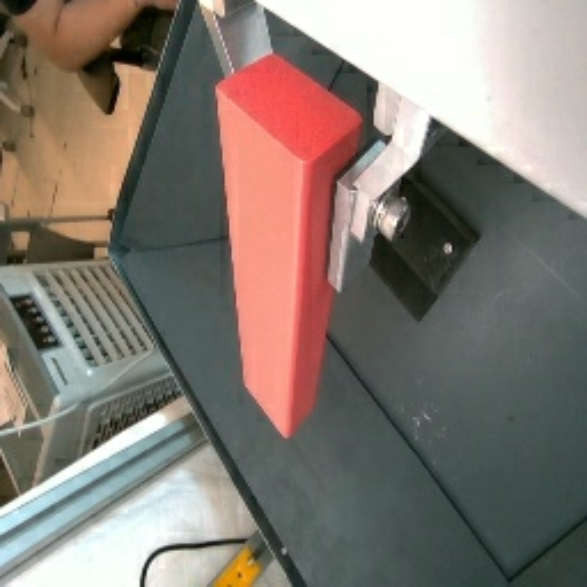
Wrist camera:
> Does the point at x=143, y=455 fall at a range of less than 100cm from the camera? (yes/no)
Yes
> If you measured from the camera, would the point at x=37, y=170 or the point at x=198, y=386 be closer?
The point at x=198, y=386
> Report the point-to-point distance between the point at x=198, y=386 and the point at x=535, y=542. Give it in cm. No need to be exact.
47cm
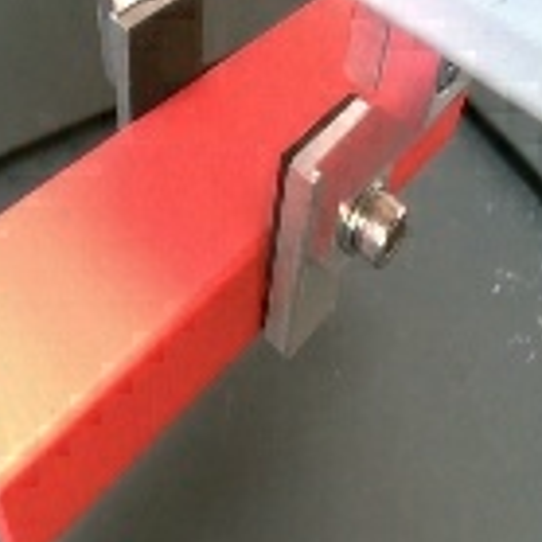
> Does the point at x=446, y=520 fall at a range of less than 10cm from the camera? (yes/no)
No
> If you measured from the camera, would the point at x=21, y=411 or the point at x=524, y=169 be closer?
The point at x=21, y=411
> Report the point-to-point distance between the point at x=446, y=520 and the point at x=72, y=130. Give it in cm. No need to be exact.
21cm
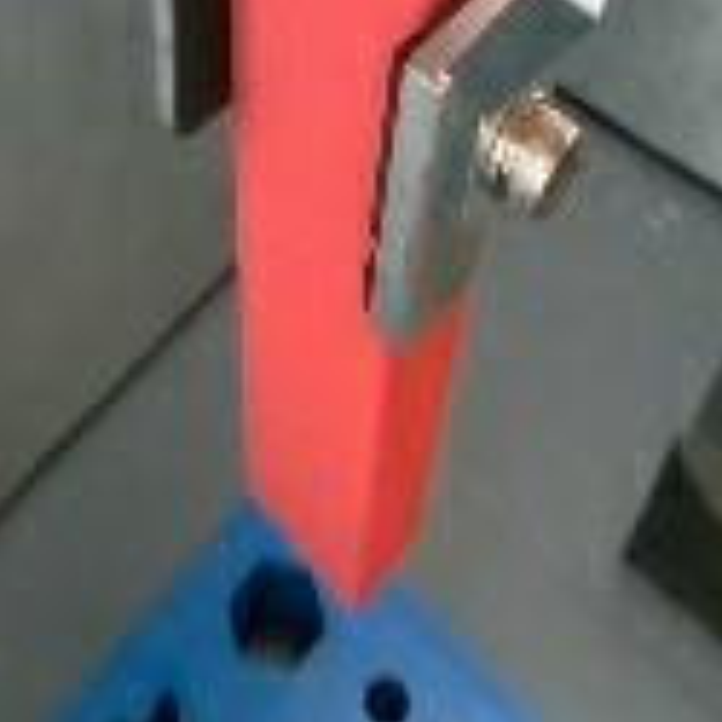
> Does the point at x=170, y=147 fall at a range of less than 23cm from the camera? (yes/no)
No
> If you measured from the camera, would the point at x=72, y=644 or the point at x=205, y=291 be closer?
The point at x=72, y=644
> Report the point-to-point distance between the point at x=690, y=563 and the point at x=60, y=632. Give it in cm. No need to be exact.
31cm
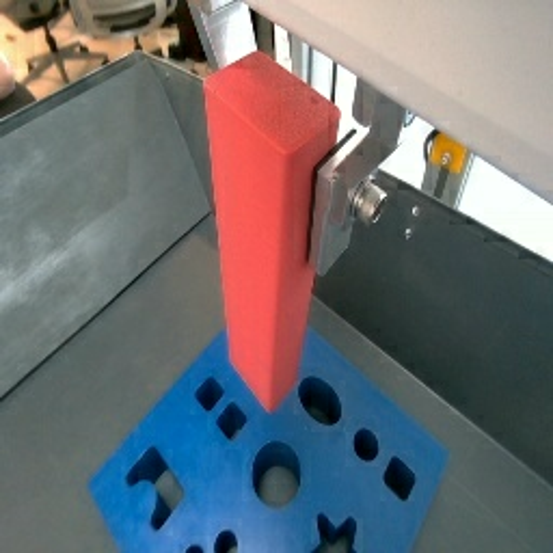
> Does the point at x=316, y=402 fall at a range of less than 80cm from the camera? (yes/no)
Yes
> If you measured from the camera, would the point at x=234, y=27 or the point at x=497, y=197 be closer?
The point at x=234, y=27
> Report the point-to-point distance between the point at x=271, y=230 and the point at x=234, y=27. Give it in cm. No need to be exact.
6cm
